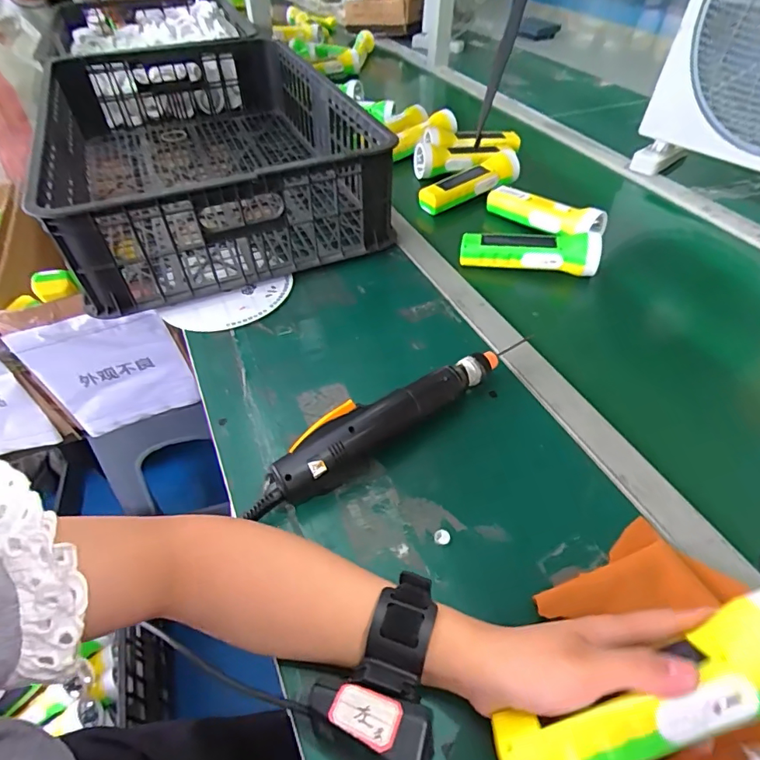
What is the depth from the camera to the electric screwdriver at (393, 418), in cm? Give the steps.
Edge pixels: (249, 519), (487, 350)
True size across the view ≈ 26.6 cm
Size in pixels = √((487 − 249)² + (519 − 350)²) = 292 px
Focal length ≈ 480 px
Distance from the camera = focal length × true size / size in pixels = 480 × 26.6 / 292 = 43.7 cm
